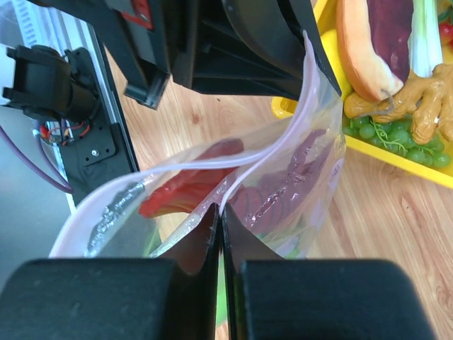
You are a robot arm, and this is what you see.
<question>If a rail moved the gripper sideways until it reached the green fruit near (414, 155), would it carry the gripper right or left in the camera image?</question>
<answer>right</answer>
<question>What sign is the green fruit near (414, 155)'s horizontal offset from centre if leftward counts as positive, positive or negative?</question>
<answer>negative</answer>
